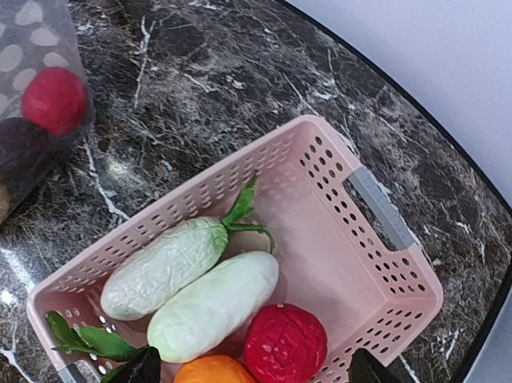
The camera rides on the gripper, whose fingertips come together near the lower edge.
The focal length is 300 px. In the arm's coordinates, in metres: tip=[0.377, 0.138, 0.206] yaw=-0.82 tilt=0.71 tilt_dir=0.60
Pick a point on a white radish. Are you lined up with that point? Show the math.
White radish: at (194, 321)
Where the gripper would land if it went straight down: (232, 322)
Gap right in the picture ≈ -0.030 m
Gap up in the picture ≈ 0.000 m
Picture right, in the arm's axes = (cos(yaw), sin(yaw)) = (cos(-0.82), sin(-0.82)) = (0.682, -0.731)
Picture up, in the arm's axes = (-sin(yaw), cos(yaw)) = (0.731, 0.682)
Move = gap right × picture right + gap up × picture up = -0.030 × (0.682, -0.731) + 0.000 × (0.731, 0.682) = (-0.020, 0.022) m
Goal = tip + move = (0.377, 0.138) + (-0.020, 0.022) = (0.357, 0.160) m
Distance to move = √((-0.020)² + 0.022²) = 0.030 m
Lined up (within 0.02 m)? 0.030 ≥ 0.02, so no
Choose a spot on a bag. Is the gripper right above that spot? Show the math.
Bag: at (35, 101)
Where the gripper would land if it went straight down: (232, 322)
Gap right in the picture ≈ -0.176 m
Gap up in the picture ≈ 0.167 m
Picture right, in the arm's axes = (cos(yaw), sin(yaw)) = (cos(-0.82), sin(-0.82)) = (0.682, -0.731)
Picture up, in the arm's axes = (-sin(yaw), cos(yaw)) = (0.731, 0.682)
Move = gap right × picture right + gap up × picture up = -0.176 × (0.682, -0.731) + 0.167 × (0.731, 0.682) = (0.002, 0.243) m
Goal = tip + move = (0.377, 0.138) + (0.002, 0.243) = (0.379, 0.381) m
Distance to move = √(0.002² + 0.243²) = 0.243 m
Lined up (within 0.02 m)? 0.243 ≥ 0.02, so no
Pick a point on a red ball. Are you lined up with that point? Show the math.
Red ball: at (55, 99)
Where the gripper would land if it went straight down: (232, 322)
Gap right in the picture ≈ -0.166 m
Gap up in the picture ≈ 0.178 m
Picture right, in the arm's axes = (cos(yaw), sin(yaw)) = (cos(-0.82), sin(-0.82)) = (0.682, -0.731)
Picture up, in the arm's axes = (-sin(yaw), cos(yaw)) = (0.731, 0.682)
Move = gap right × picture right + gap up × picture up = -0.166 × (0.682, -0.731) + 0.178 × (0.731, 0.682) = (0.017, 0.243) m
Goal = tip + move = (0.377, 0.138) + (0.017, 0.243) = (0.394, 0.381) m
Distance to move = √(0.017² + 0.243²) = 0.244 m
Lined up (within 0.02 m)? 0.244 ≥ 0.02, so no
